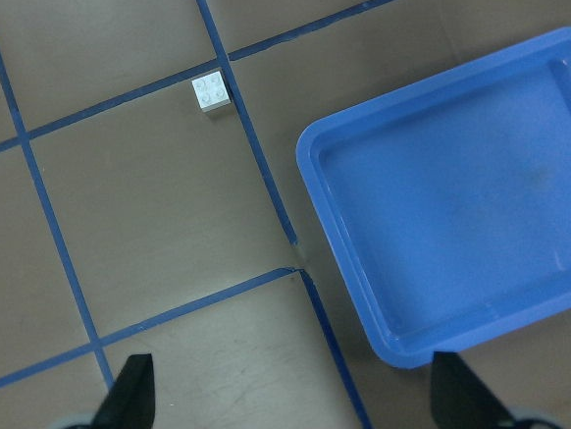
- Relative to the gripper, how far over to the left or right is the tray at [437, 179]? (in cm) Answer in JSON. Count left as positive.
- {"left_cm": -17.1}
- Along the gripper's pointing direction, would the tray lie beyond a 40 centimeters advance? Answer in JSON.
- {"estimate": false}
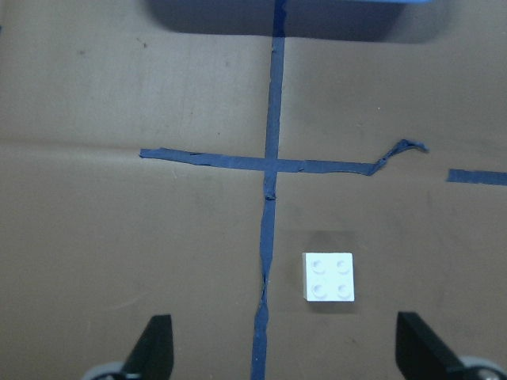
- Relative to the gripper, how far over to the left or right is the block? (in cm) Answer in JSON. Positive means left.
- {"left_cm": -3.8}
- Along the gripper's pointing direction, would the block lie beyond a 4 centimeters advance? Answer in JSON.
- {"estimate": true}
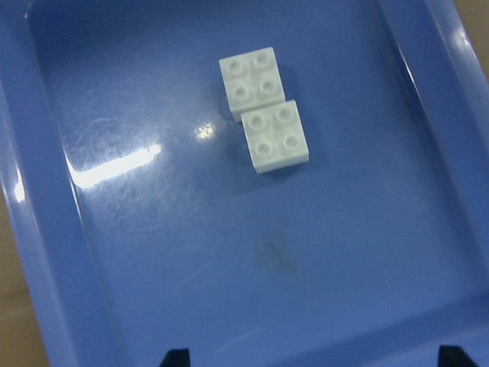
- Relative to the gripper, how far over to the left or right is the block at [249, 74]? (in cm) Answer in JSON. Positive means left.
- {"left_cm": 3.1}
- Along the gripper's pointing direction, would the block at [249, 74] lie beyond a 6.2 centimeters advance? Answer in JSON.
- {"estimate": true}
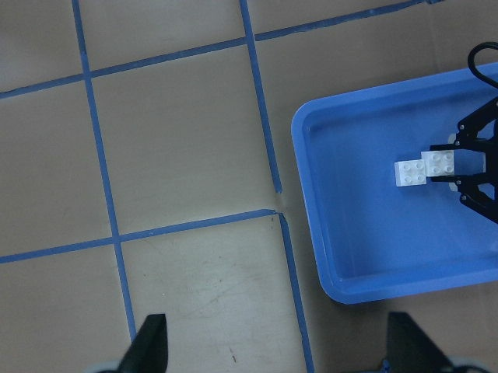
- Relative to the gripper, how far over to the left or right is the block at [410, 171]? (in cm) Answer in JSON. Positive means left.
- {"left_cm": -19.3}
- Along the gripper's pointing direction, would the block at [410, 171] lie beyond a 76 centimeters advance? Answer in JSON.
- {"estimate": false}
